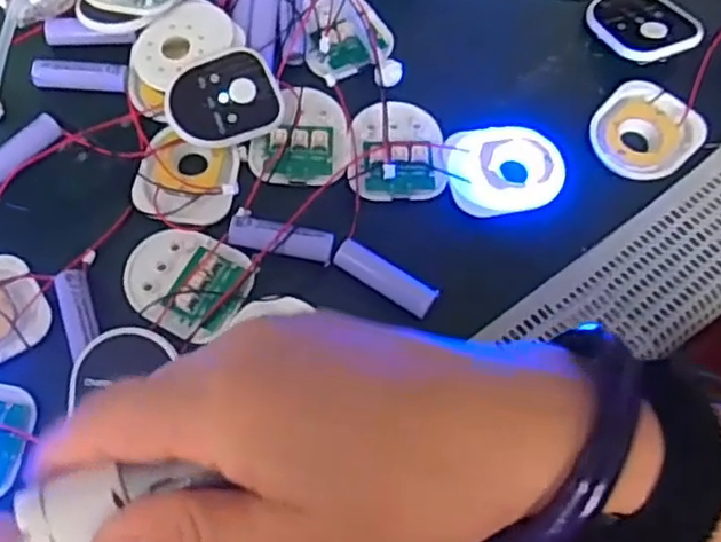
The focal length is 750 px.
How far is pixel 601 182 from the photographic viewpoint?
1.280 feet

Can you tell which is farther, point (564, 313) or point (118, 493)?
point (564, 313)

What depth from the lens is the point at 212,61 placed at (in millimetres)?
382

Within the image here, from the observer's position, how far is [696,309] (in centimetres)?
36.9

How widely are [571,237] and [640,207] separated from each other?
0.132 ft

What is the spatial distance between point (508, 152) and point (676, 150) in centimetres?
8.6

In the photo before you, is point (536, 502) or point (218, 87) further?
point (218, 87)

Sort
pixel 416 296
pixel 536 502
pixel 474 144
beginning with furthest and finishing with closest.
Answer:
pixel 474 144 → pixel 416 296 → pixel 536 502

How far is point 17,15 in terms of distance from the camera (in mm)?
385

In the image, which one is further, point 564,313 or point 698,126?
point 698,126

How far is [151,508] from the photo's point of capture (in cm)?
19.2

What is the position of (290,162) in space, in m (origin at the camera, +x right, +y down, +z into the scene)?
(-0.036, -0.055, 0.377)

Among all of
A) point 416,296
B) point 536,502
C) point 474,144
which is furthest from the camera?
point 474,144

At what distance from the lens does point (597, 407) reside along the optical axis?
0.193 metres

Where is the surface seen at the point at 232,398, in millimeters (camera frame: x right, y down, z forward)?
(-32, 31, 185)

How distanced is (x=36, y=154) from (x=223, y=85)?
0.102 meters

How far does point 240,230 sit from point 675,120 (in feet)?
0.765

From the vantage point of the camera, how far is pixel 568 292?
1.206ft

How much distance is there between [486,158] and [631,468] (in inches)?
8.41

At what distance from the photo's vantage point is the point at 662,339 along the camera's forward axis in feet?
1.187

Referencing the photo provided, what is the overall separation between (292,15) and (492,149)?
0.130 m

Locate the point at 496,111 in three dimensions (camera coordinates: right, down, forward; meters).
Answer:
(0.071, -0.085, 0.407)

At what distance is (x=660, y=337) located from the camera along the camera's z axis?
36.3 cm
